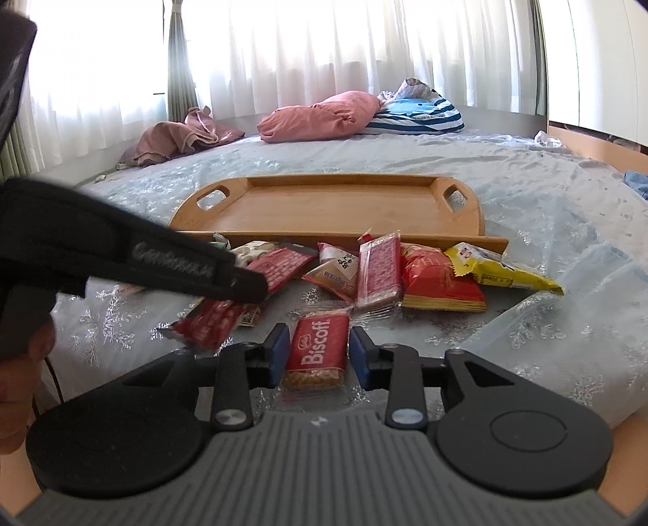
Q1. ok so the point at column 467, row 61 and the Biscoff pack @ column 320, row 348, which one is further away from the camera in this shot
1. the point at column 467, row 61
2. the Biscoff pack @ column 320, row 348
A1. 1

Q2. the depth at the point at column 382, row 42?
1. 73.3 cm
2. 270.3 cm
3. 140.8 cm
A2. 3

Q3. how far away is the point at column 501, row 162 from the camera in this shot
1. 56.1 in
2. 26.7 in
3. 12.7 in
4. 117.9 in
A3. 2

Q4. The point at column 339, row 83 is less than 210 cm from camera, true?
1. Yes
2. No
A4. 1

